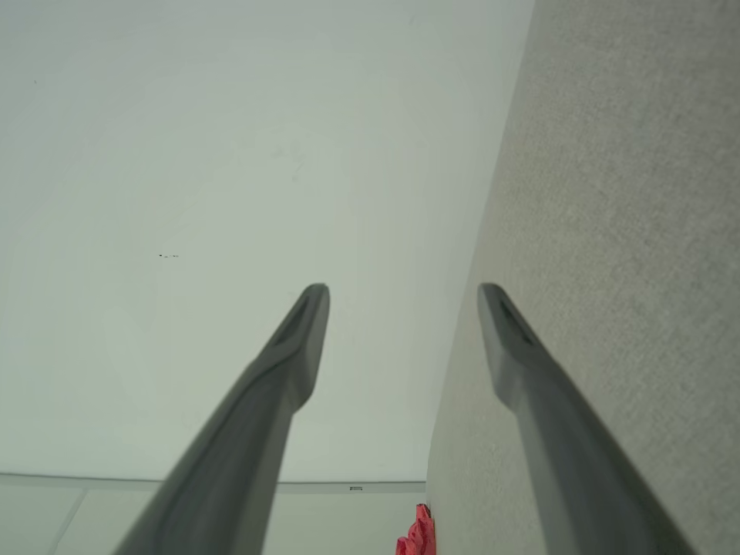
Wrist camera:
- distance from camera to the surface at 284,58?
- about 53.5 cm
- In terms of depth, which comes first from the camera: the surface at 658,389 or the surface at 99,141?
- the surface at 658,389
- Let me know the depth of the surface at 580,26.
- about 22.3 cm
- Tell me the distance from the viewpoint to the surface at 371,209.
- about 66.1 cm
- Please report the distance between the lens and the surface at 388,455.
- about 111.3 cm
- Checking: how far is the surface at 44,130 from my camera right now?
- about 61.0 cm
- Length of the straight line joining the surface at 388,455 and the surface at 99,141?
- about 101.8 cm
